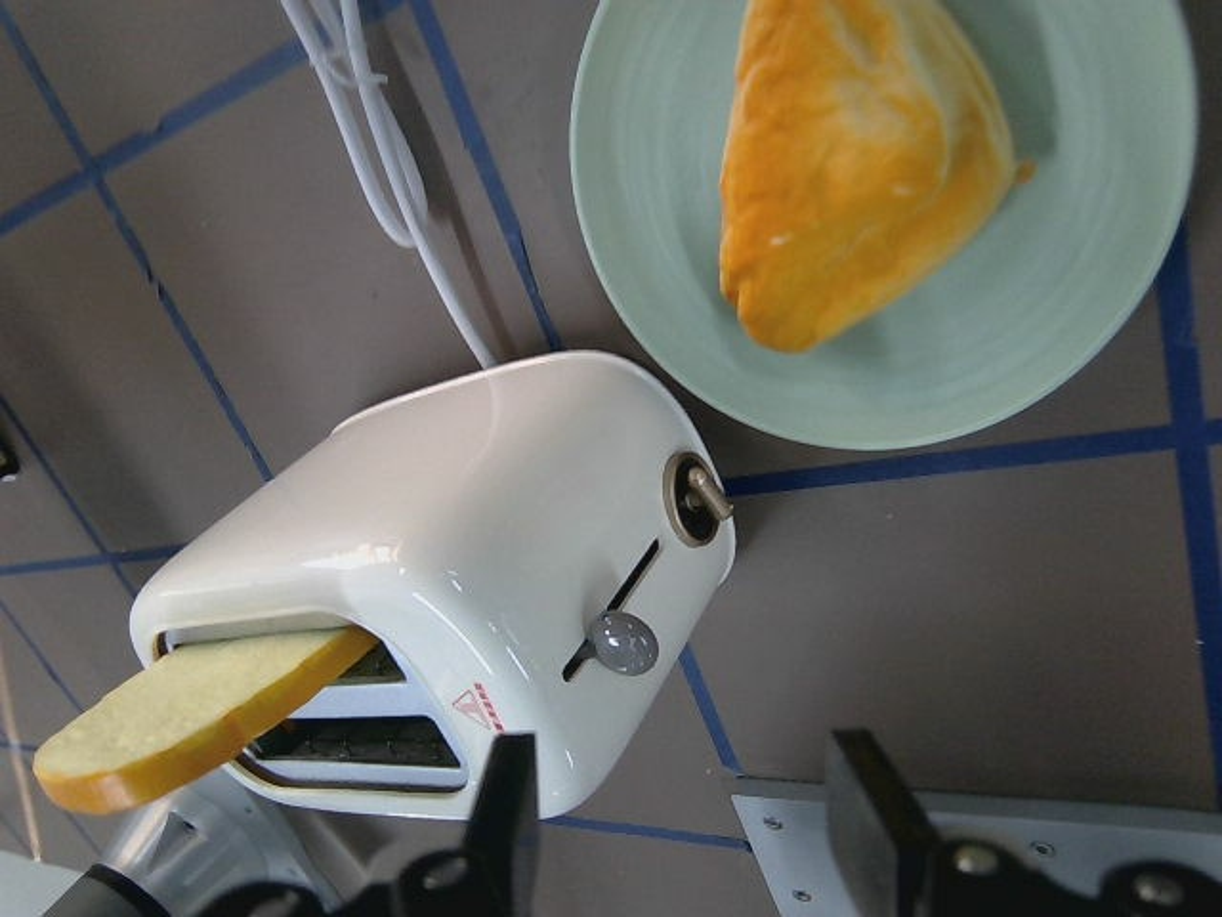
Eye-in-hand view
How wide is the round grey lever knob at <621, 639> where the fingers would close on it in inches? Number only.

0.9

